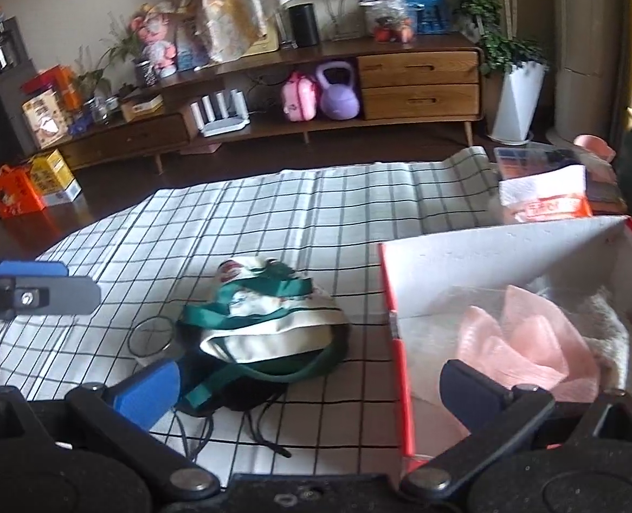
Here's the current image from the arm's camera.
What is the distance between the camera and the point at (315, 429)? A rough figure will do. 33 centimeters.
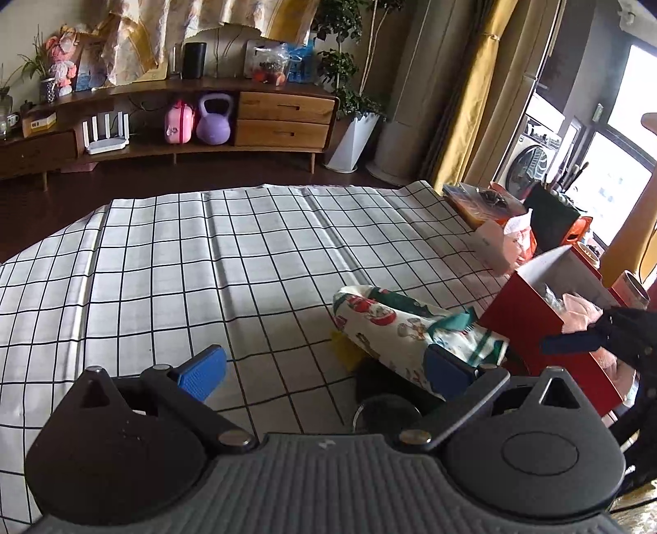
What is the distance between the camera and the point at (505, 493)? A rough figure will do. 4 centimeters.
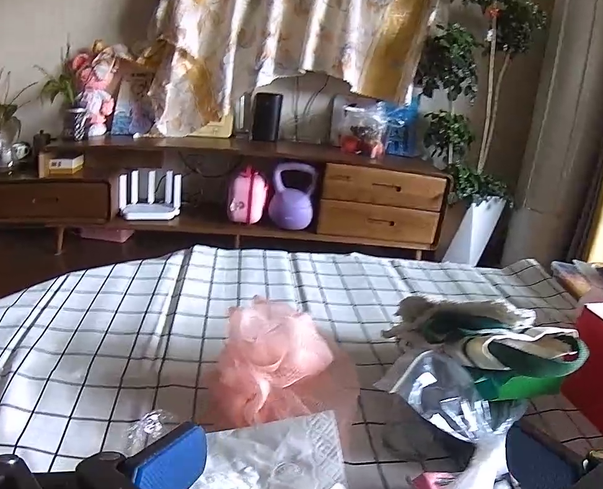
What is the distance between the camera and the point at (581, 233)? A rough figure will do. 167 centimeters.
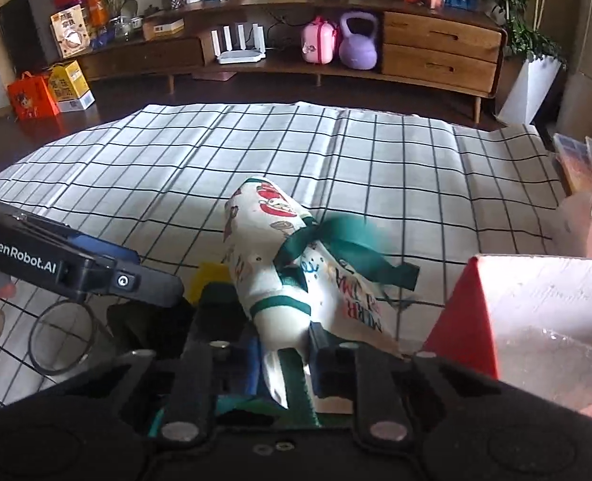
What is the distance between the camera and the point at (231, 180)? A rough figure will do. 37 centimeters.
